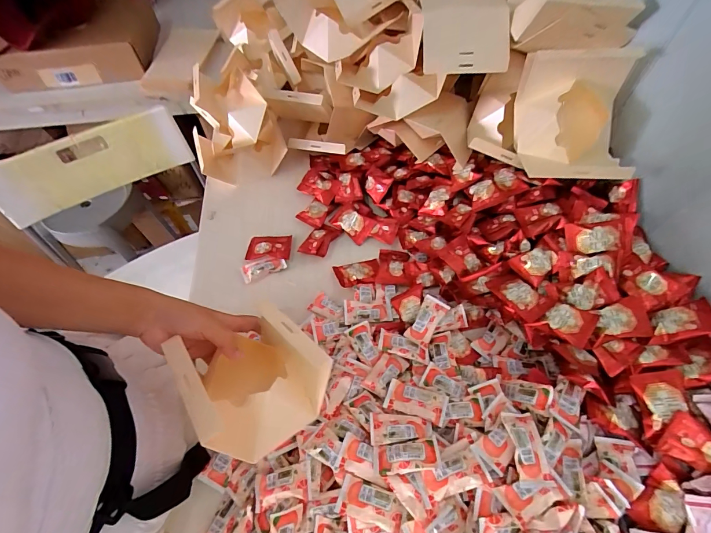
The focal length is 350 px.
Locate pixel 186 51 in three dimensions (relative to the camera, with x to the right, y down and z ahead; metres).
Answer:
(-0.467, -0.596, 0.979)

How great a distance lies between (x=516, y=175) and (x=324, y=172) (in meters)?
0.352

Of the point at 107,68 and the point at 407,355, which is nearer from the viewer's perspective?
the point at 407,355

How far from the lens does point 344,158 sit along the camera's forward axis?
702 millimetres

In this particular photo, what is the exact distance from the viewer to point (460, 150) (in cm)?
65.0

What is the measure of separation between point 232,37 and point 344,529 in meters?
1.007

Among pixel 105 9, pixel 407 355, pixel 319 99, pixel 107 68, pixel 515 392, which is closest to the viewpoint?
pixel 515 392

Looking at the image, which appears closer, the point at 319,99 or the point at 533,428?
the point at 533,428

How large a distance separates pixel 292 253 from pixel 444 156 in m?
0.331

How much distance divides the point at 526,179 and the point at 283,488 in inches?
21.86

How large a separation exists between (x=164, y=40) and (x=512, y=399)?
4.095 feet

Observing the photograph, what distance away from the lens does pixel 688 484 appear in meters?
0.370

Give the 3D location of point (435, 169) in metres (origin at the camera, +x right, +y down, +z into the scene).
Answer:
(0.146, -0.177, 0.646)

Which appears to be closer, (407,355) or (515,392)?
(515,392)

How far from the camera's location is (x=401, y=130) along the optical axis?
24.65 inches

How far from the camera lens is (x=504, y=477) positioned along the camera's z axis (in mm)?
382

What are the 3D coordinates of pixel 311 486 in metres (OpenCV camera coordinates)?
(-0.052, 0.260, 0.415)

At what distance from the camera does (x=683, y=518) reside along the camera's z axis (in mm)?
362

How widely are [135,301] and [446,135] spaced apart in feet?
1.803

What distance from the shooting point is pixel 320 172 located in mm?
703

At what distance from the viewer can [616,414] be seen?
0.415 m

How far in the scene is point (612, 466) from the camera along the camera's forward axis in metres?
0.397

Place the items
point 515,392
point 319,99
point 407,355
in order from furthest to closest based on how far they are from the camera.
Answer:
point 319,99 > point 407,355 > point 515,392
